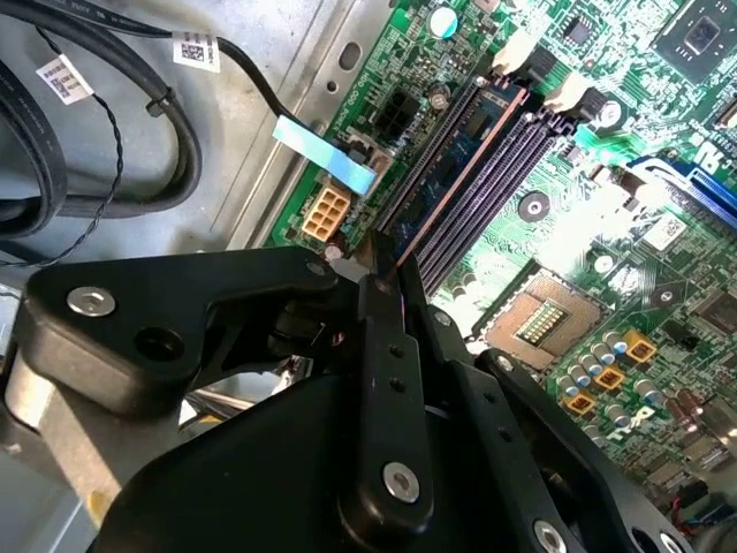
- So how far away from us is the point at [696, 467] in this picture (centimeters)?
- 23.3 cm.
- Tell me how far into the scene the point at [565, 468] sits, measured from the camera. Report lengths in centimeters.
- 9.3 cm.
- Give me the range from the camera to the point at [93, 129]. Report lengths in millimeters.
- 165 mm.
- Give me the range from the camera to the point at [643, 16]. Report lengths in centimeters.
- 14.1 cm.
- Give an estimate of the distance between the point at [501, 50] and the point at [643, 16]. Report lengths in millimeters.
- 49 mm.
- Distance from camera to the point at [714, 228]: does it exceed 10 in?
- No.
